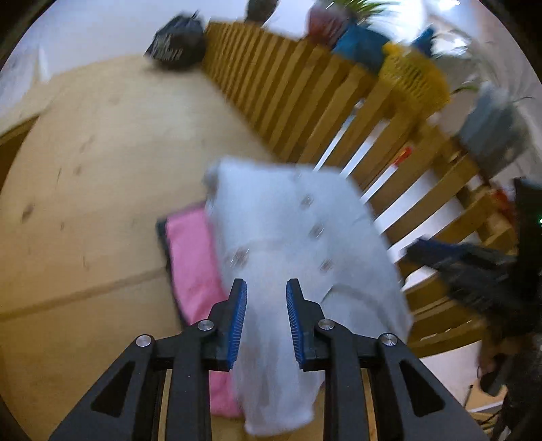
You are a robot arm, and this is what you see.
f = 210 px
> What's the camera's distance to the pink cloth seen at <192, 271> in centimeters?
roughly 17.6 centimeters
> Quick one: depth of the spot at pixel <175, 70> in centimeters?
roughly 61.4 centimeters
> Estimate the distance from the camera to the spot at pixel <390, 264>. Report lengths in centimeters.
roughly 22.3 centimeters
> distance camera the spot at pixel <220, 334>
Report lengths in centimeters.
roughly 7.6 centimeters
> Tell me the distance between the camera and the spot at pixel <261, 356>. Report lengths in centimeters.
roughly 13.4 centimeters
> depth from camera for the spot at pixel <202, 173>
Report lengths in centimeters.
roughly 34.4 centimeters
